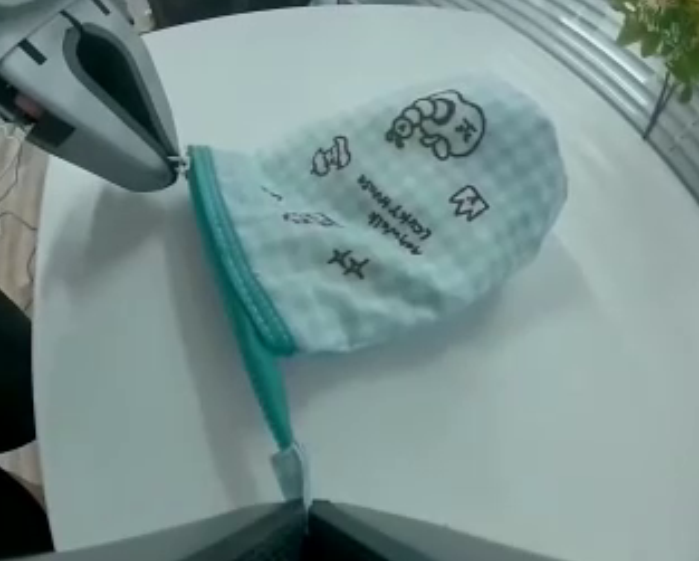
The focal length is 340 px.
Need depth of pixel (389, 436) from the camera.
138 millimetres.
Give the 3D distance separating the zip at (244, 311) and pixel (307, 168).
85 millimetres.
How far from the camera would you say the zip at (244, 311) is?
137 millimetres.
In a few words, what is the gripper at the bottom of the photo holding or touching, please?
A small pale fabric tab
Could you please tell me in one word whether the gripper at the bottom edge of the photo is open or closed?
Closed
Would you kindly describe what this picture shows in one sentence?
A pale teal checked fabric pouch with black cartoon drawings and teal trim is on a white table, with one gripper at its upper left and another at the bottom of the view.
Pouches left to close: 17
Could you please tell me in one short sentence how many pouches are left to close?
There are 17 pouches left to close.
